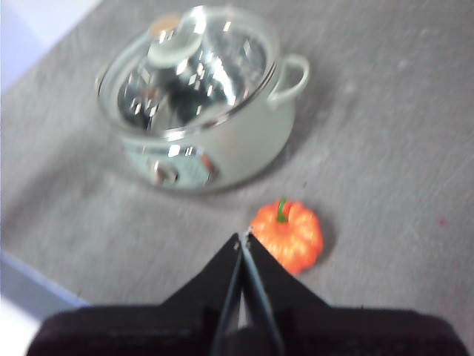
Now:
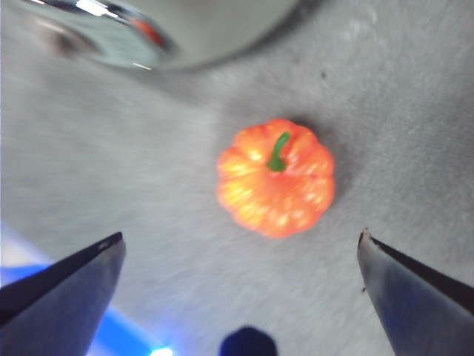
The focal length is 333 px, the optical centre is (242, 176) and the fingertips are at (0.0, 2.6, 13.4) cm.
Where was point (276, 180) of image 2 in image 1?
[283, 228]
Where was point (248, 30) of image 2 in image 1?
[257, 161]
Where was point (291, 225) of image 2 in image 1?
[297, 254]
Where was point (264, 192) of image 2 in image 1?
[277, 236]
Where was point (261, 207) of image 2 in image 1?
[276, 245]
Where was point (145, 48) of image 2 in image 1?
[204, 171]
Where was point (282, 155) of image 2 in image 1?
[284, 213]
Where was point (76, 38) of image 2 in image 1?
[170, 170]
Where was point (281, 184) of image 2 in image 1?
[287, 230]
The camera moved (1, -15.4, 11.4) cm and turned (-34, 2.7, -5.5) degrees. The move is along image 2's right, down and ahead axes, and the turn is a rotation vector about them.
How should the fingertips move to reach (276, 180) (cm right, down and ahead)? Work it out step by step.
Match in image 1: (283, 228)
Lens distortion: small
With the camera's turn undone = (283, 228) rotated by (34, -2.7, 5.5) degrees = (274, 24)
Parallax in y = 24 - 180 = -156 px
Pixels from centre = 24 - 176 = -152 px
Depth = (focal length * move down - pixels from centre * move ahead) / parallax = (333 * (-15.4) - (-152) * 11.4) / (-156) = (-5128.2 - (-1732.8)) / (-156) = -3395.4 / (-156) = 21.8 cm
Right of the camera = (x - centre x) * depth / focal length = (276 - 242) * 21.8 / 333 = 2.2 cm
Down from the camera = (y - centre y) * depth / focal length = (180 - 176) * 21.8 / 333 = 0.3 cm
Offset = (right, down, depth) - fingertips = (2.2, 0.3, 21.8) - (0.0, 2.6, 13.4) = (2.2, -2.3, 8.4) cm
If I closed now, would that point be between the fingertips? no
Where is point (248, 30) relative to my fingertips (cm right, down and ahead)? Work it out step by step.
Match in image 1: (257, 161)
Lens distortion: small
With the camera's turn undone = (257, 161) rotated by (34, -2.7, 5.5) degrees = (256, -69)
Parallax in y = -69 - 30 = -99 px
Pixels from centre = -69 - 176 = -245 px
Depth = (focal length * move down - pixels from centre * move ahead) / parallax = (333 * (-15.4) - (-245) * 11.4) / (-99) = (-5128.2 - (-2793)) / (-99) = -2335.2 / (-99) = 23.6 cm
Right of the camera = (x - centre x) * depth / focal length = (248 - 242) * 23.6 / 333 = 0.4 cm
Down from the camera = (y - centre y) * depth / focal length = (30 - 176) * 23.6 / 333 = -10.3 cm
Offset = (right, down, depth) - fingertips = (0.4, -10.3, 23.6) - (0.0, 2.6, 13.4) = (0.4, -12.9, 10.2) cm
If I closed now, would that point be between the fingertips? no
